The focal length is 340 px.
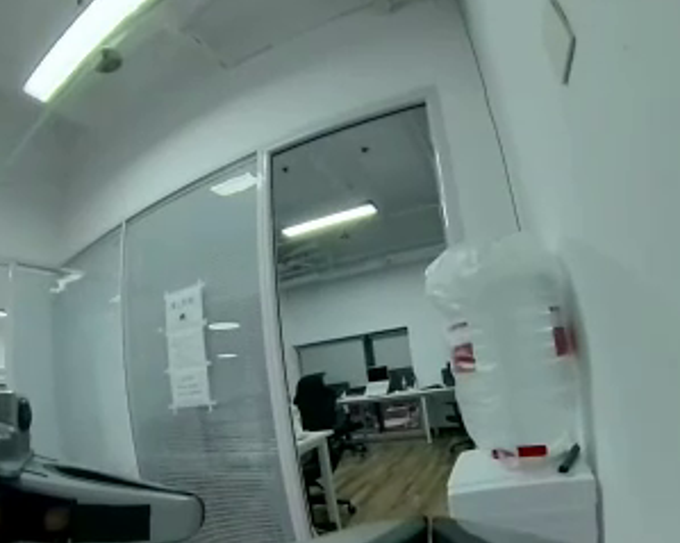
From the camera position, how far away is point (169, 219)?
2236mm

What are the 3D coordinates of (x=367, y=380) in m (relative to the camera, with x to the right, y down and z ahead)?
(0.334, 1.453, 4.469)

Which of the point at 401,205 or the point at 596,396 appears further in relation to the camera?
the point at 401,205

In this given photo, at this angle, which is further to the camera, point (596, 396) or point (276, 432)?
point (276, 432)

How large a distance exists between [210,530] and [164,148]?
2475 mm

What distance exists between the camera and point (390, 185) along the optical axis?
3.889m

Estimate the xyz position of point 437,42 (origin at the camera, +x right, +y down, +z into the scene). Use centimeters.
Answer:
(43.8, -121.7, 166.6)

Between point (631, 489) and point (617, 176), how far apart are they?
38.8 centimetres

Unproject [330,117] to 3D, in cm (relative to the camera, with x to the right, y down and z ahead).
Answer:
(-6.7, -80.5, 182.6)

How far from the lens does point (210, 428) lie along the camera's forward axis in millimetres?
1738

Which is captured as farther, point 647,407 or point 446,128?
point 446,128

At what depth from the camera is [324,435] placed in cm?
203.5

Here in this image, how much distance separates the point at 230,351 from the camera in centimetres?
176.7

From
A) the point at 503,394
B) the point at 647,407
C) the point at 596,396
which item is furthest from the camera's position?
the point at 503,394

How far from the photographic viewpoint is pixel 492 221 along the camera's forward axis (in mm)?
1221

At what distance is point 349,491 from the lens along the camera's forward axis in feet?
9.057

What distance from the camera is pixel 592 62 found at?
0.946 feet

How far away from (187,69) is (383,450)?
4655 mm

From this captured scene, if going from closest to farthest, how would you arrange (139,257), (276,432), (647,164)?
(647,164)
(276,432)
(139,257)

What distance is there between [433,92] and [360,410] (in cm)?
408.9

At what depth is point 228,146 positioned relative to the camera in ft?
6.972

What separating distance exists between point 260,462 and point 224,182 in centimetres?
154.1

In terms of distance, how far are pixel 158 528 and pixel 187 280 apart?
2.042 m
